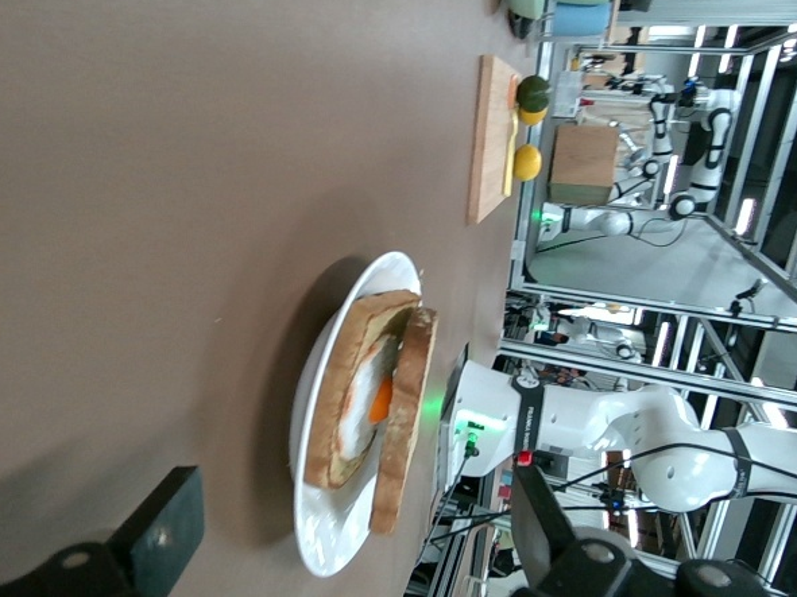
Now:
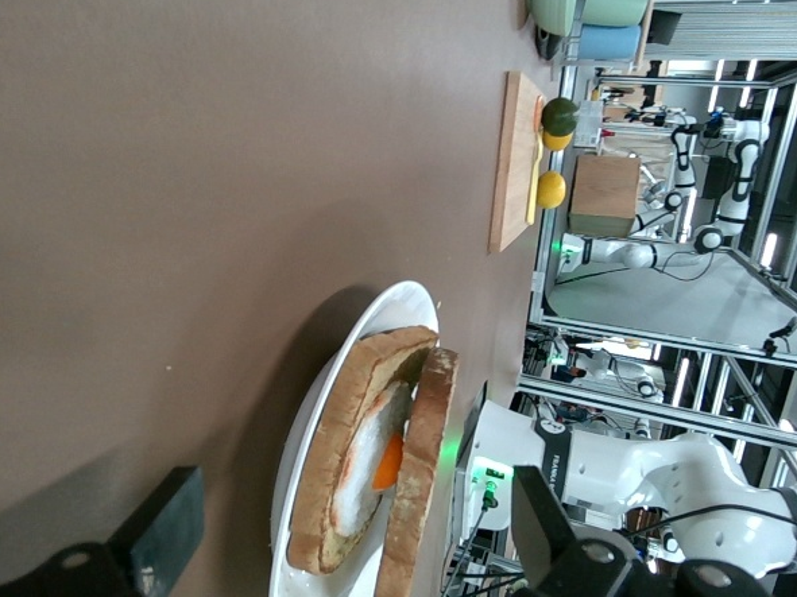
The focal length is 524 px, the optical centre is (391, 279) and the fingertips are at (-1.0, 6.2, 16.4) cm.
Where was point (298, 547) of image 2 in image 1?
[311, 467]
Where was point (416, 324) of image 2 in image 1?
[401, 288]
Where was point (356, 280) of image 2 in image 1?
[350, 252]
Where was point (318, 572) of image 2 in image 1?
[327, 486]
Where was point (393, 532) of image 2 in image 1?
[386, 453]
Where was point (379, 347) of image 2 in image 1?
[372, 305]
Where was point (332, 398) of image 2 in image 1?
[336, 346]
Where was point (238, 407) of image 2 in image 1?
[261, 357]
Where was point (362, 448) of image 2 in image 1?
[359, 386]
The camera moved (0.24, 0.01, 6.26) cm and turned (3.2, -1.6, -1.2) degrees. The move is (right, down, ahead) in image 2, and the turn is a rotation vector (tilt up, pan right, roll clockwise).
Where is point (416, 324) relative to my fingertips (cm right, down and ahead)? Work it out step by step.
Match in image 1: (401, 288)
Lens distortion: small
Without the rotation = (401, 288) rotated by (-3.2, 1.6, 1.2) degrees = (415, 318)
Shift in y = 318 - 324 = -6 px, too small to triangulate
Estimated depth: about 34.0 cm
Right of the camera = (x - centre x) * depth / focal length = (416 - 391) * 34.0 / 524 = 1.6 cm
Down from the camera = (y - centre y) * depth / focal length = (324 - 279) * 34.0 / 524 = 2.9 cm
From the fingertips = (right, down, depth) - fingertips = (1.6, 2.9, 34.0) - (-1.0, 6.2, 16.4) = (2.6, -3.3, 17.6) cm
Between the fingers? no
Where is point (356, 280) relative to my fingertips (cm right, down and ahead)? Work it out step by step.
Match in image 1: (350, 252)
Lens distortion: small
Without the rotation = (350, 252) rotated by (-3.2, 1.6, 1.2) degrees = (365, 281)
Shift in x = 365 - 356 = 9 px, too small to triangulate
Estimated depth: about 31.8 cm
Right of the camera = (x - centre x) * depth / focal length = (356 - 391) * 31.8 / 524 = -2.1 cm
Down from the camera = (y - centre y) * depth / focal length = (280 - 279) * 31.8 / 524 = 0.1 cm
From the fingertips = (right, down, depth) - fingertips = (-2.1, 0.1, 31.8) - (-1.0, 6.2, 16.4) = (-1.1, -6.1, 15.4) cm
Between the fingers? no
